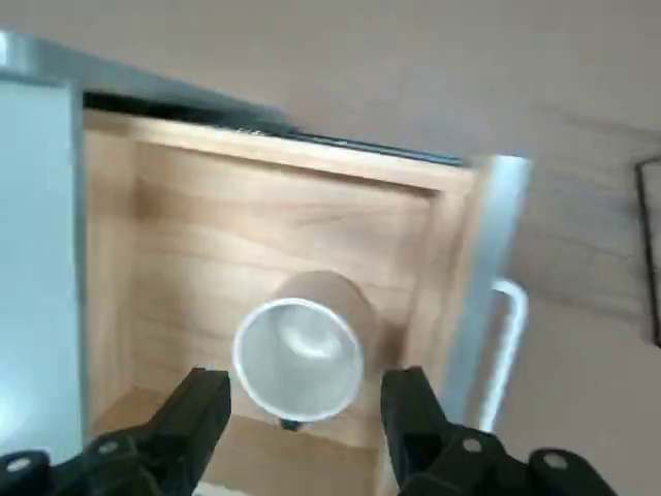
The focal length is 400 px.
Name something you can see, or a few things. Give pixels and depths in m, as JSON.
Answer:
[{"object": "white cup", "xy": [336, 300], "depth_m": 0.291}]

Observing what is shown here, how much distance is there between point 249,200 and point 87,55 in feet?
0.551

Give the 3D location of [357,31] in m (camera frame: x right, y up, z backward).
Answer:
(0.028, 0.255, -0.459)

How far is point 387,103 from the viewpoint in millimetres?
472

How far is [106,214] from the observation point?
347 millimetres

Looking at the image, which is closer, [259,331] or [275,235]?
[259,331]

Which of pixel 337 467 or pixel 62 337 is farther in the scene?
pixel 337 467

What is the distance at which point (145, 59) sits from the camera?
0.514m

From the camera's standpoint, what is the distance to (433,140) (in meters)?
0.472

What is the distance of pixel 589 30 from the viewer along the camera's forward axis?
16.39 inches

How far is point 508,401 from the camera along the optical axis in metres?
0.533

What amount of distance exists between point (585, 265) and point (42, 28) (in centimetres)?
75.8

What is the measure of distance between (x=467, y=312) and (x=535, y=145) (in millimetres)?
310

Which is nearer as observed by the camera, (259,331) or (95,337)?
(259,331)

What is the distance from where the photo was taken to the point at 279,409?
29.1 centimetres

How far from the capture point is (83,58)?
19.9cm

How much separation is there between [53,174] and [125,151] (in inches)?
6.14

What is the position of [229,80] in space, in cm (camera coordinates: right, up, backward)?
(-13.1, 21.7, -50.0)
